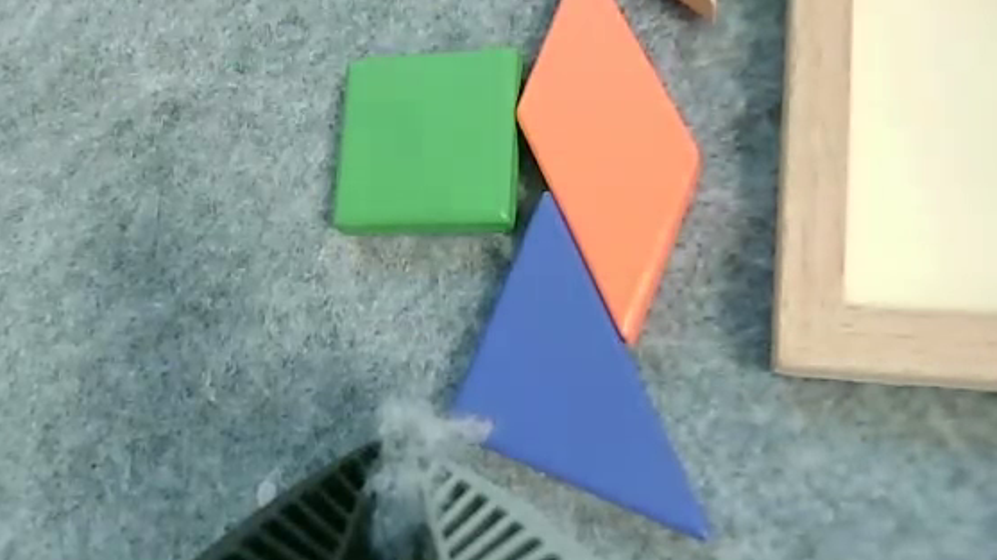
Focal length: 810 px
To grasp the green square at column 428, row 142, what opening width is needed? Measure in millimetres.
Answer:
37 millimetres
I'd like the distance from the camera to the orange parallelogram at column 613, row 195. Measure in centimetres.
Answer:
14.2 centimetres
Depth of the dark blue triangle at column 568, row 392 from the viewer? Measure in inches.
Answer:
5.4 inches
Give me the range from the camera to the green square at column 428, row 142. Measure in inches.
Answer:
6.2 inches
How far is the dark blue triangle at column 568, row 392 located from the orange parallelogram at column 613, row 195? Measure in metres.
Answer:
0.036 metres
